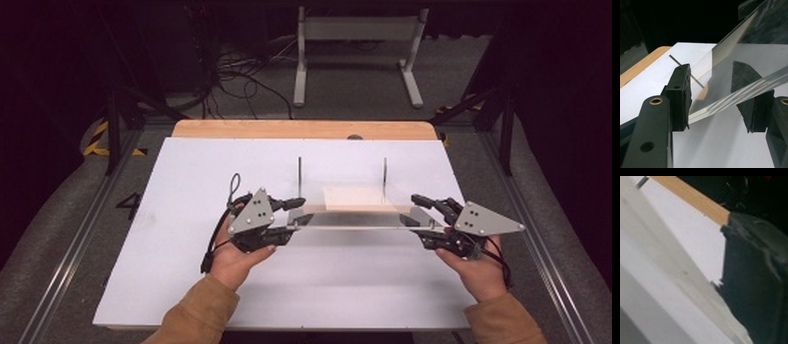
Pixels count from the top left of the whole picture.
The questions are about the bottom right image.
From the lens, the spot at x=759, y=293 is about 9.0 centimeters away.
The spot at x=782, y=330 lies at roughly 8.3 centimeters from the camera.
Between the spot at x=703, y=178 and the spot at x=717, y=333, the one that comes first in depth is the spot at x=717, y=333.
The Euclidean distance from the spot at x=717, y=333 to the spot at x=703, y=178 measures 151.1 centimeters.
